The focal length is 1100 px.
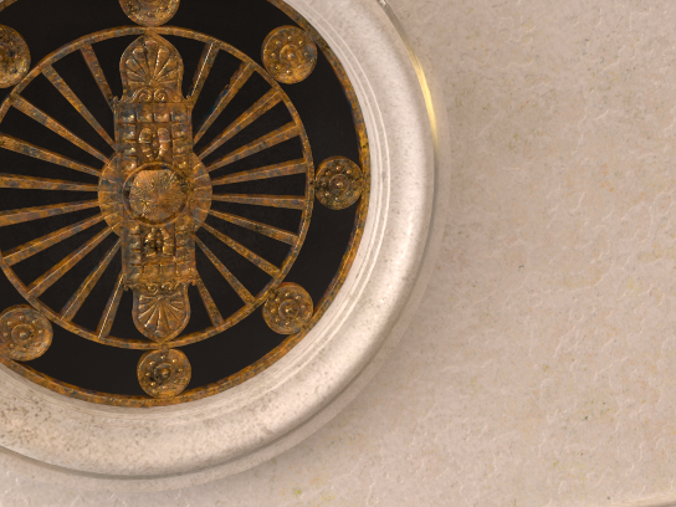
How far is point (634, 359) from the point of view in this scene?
8.76 feet

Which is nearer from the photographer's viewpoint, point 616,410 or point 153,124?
point 153,124

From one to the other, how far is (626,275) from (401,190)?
67cm

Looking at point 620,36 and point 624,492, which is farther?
point 624,492

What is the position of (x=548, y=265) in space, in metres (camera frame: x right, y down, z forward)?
(0.49, 0.03, 2.55)

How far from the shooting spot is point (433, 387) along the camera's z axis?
2.52 metres

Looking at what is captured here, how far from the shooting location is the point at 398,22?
2.18 m

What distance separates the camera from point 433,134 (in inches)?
90.8

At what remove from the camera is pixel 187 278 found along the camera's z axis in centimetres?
228

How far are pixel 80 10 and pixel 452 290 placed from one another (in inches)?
39.6

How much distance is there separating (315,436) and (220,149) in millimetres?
733

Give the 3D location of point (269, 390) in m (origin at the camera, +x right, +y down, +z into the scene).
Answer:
(-0.14, 0.29, 2.34)

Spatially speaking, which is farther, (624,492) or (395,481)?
(624,492)

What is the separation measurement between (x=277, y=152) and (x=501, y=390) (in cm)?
78

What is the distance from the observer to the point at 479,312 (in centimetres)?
252

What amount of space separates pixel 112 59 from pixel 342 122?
1.76 feet

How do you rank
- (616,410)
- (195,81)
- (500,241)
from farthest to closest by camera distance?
(616,410), (500,241), (195,81)

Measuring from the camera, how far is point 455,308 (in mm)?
2501

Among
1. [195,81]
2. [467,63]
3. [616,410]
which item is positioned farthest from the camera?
[616,410]

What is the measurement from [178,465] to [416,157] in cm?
79

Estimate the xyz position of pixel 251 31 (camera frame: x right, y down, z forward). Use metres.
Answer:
(-0.19, -0.49, 2.52)

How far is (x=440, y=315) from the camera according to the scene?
249 centimetres

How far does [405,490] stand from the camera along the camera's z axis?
2.54 metres
